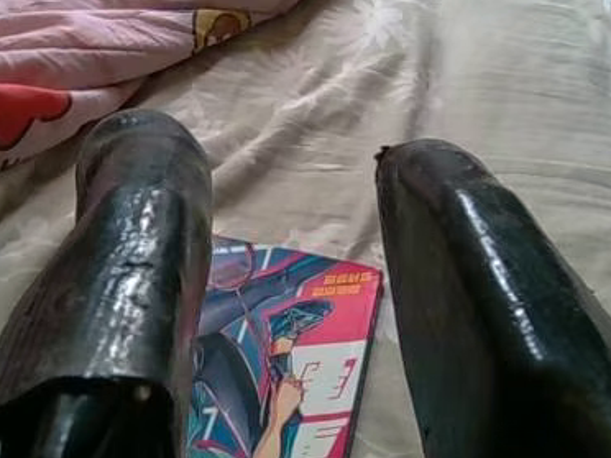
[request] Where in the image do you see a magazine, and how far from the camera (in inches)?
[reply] <273, 439>, 13.8 inches
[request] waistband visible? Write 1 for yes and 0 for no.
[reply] 0
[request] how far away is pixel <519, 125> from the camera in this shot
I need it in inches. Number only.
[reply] 20.5
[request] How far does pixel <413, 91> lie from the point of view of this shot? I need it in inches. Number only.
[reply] 21.2
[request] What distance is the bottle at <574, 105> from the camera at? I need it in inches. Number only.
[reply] bottle not found
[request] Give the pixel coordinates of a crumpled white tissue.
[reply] no crumpled white tissue visible
